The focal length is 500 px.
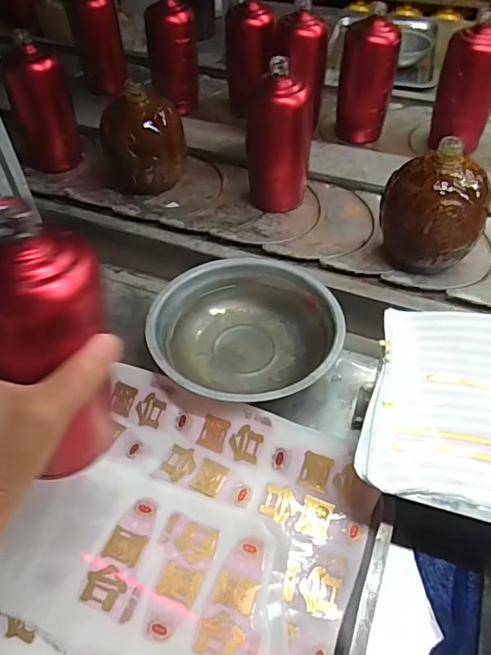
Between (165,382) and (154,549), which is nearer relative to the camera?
(154,549)

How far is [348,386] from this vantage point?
1.715 ft

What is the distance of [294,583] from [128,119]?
589 millimetres

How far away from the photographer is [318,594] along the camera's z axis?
38.2cm

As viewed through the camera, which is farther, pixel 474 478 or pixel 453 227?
pixel 453 227

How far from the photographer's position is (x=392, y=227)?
0.579 m

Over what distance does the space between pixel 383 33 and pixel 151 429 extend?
0.640m

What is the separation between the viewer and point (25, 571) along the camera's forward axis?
39.8cm

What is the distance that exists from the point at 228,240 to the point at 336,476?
0.335 meters

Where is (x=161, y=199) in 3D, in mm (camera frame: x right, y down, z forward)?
(-122, -186, 722)

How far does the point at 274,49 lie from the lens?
0.800 m

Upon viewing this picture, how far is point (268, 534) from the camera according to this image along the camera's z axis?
1.359ft

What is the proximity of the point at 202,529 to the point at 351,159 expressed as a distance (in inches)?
22.33

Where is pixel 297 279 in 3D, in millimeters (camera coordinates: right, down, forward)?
(60, -56, 573)

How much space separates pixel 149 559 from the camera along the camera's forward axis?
402 mm

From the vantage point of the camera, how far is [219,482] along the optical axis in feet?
1.468

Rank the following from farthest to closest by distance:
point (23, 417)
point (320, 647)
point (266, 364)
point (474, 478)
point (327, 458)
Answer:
1. point (266, 364)
2. point (327, 458)
3. point (474, 478)
4. point (320, 647)
5. point (23, 417)

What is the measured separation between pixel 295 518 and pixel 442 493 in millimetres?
122

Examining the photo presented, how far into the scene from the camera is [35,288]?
0.260 m

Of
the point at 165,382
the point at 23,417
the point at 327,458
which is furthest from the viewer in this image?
the point at 165,382

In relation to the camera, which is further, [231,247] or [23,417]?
[231,247]

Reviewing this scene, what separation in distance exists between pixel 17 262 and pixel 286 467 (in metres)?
0.294

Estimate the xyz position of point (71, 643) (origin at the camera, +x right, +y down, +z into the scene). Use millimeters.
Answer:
(-126, 229, 361)
